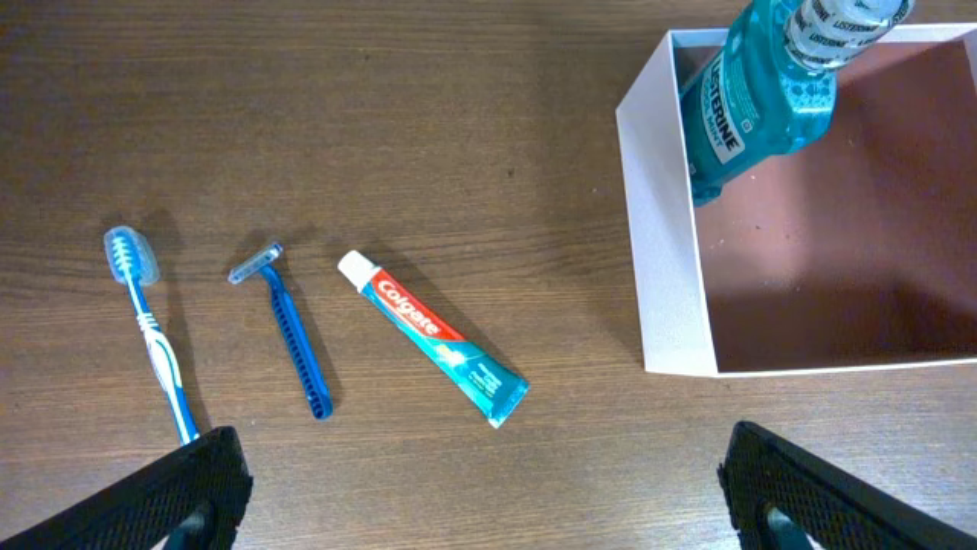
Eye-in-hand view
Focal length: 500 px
wrist image vertical delta from the gripper axis to the blue bottle (mm; use signs: + is down):
-44
the toothpaste tube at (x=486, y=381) depth estimate (mm):
315
the blue bottle lateral side relative to the gripper:
right
the blue bottle distance along gripper axis (mm):
180
